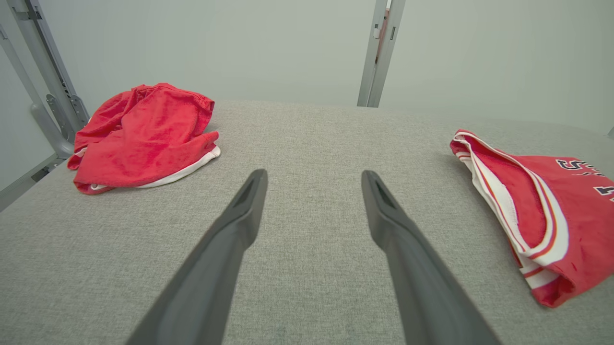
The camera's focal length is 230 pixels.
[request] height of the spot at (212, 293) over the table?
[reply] 0.130 meters.
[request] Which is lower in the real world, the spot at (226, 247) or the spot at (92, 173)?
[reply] The spot at (92, 173).
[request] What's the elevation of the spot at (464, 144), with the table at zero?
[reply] 0.028 meters.
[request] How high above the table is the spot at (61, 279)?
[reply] 0.000 meters.
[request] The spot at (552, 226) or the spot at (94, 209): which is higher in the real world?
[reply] The spot at (552, 226).
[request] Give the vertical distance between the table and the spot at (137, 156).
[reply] 0.020 meters.
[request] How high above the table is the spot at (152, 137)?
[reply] 0.025 meters.
